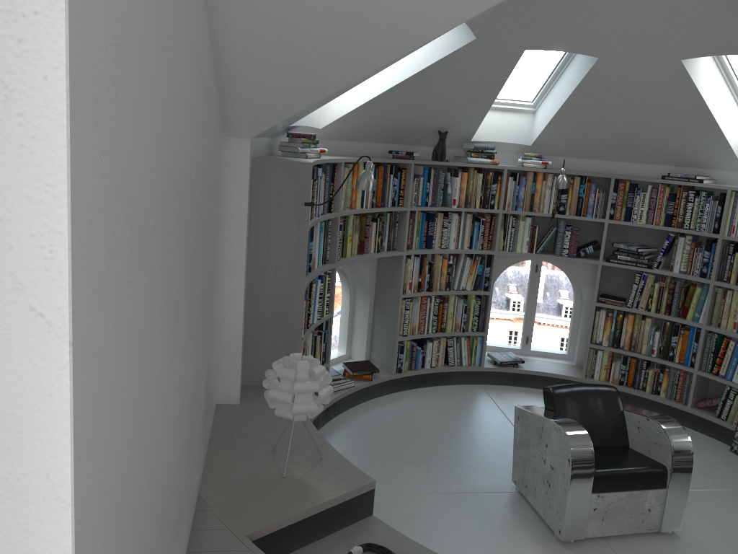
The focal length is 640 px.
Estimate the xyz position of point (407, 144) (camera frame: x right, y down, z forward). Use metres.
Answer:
(0.34, -1.00, 5.64)

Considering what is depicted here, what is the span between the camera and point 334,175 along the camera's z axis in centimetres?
456

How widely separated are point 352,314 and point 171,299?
14.0 feet

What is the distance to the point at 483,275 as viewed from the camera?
5.89 metres

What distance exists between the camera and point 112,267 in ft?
3.31

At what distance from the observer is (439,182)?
18.1 ft

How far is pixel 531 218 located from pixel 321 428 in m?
2.65

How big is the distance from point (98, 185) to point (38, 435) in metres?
0.34

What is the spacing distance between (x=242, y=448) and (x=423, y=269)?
285 cm

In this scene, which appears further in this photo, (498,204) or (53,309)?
(498,204)

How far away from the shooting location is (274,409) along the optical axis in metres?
3.57

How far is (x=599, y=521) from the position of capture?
3721 millimetres

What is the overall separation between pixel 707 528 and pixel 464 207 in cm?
301

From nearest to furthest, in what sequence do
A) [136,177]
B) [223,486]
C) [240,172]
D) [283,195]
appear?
[136,177], [223,486], [240,172], [283,195]

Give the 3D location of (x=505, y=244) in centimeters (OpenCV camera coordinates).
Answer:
(126, -12, 588)

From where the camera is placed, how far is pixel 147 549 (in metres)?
1.47

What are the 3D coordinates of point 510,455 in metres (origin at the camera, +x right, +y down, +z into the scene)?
(1.04, 1.46, 4.71)

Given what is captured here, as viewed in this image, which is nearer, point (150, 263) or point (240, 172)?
point (150, 263)

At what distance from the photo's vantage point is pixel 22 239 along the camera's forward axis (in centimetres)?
78

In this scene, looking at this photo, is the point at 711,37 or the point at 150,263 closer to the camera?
the point at 150,263

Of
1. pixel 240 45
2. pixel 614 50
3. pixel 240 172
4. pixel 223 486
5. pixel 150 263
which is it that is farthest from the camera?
pixel 614 50

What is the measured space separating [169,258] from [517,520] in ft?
10.3

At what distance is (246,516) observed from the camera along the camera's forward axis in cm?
258
